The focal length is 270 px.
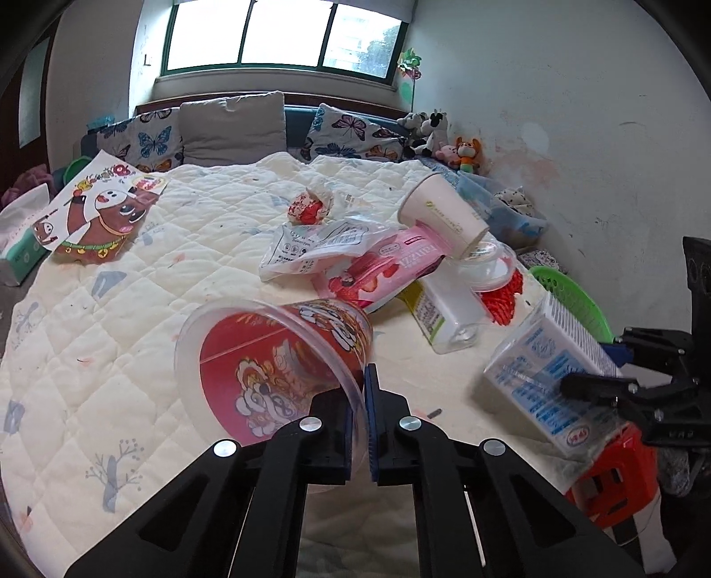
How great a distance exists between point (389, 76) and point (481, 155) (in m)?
1.43

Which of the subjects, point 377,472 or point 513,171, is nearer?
point 377,472

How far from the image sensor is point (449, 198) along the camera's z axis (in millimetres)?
255

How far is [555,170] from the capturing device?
0.90 m

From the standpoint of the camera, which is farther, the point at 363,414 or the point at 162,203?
the point at 162,203

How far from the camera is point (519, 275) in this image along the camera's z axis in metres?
0.30

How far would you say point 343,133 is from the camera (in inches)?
53.66

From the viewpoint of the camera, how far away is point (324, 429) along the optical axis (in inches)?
3.09

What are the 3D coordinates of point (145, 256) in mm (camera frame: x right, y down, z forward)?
(-251, -55, 256)

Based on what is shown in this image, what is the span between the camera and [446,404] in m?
0.20

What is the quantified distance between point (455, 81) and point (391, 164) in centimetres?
142.3

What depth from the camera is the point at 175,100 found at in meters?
1.14

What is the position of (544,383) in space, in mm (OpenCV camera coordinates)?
(119, 50, 136)

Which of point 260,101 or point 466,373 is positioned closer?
point 466,373

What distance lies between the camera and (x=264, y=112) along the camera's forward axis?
1.16 m

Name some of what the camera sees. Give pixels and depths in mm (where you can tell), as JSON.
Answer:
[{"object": "tissue pack", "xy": [19, 235]}, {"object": "cartoon picture sheet", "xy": [97, 208]}, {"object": "pink wrapper", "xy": [391, 266], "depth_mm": 233}, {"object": "red snack cup", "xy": [284, 369], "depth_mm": 137}, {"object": "bright window", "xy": [284, 33]}]

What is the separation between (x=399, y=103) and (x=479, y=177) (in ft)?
4.24

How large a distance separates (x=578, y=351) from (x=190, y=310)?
11.75 inches
